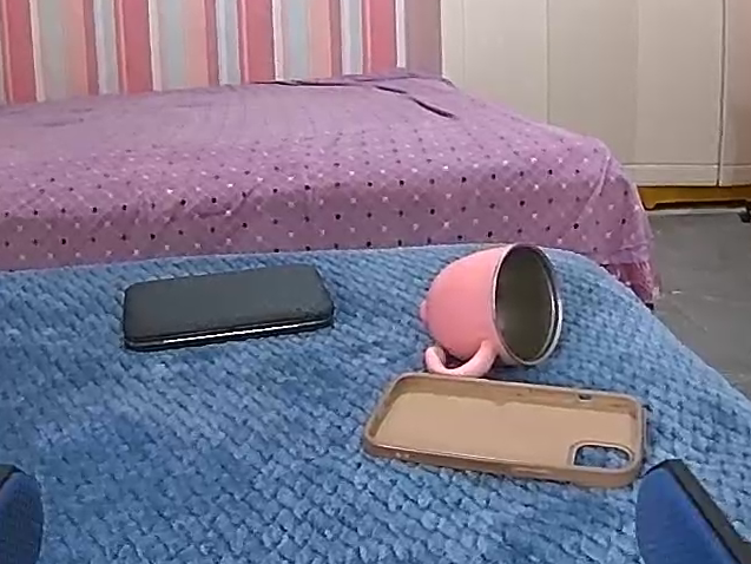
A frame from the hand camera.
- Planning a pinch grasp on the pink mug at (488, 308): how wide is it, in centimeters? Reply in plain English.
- The pink mug at (488, 308) measures 7 cm across.
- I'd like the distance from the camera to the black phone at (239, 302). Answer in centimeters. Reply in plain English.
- The black phone at (239, 302) lies at roughly 54 cm from the camera.
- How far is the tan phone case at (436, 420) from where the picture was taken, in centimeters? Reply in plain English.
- The distance between the lens and the tan phone case at (436, 420) is 40 cm.
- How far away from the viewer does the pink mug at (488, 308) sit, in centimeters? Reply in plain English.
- In this image, the depth of the pink mug at (488, 308) is roughly 43 cm.
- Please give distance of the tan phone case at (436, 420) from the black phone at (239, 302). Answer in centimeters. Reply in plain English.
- The straight-line distance between the tan phone case at (436, 420) and the black phone at (239, 302) is 20 cm.
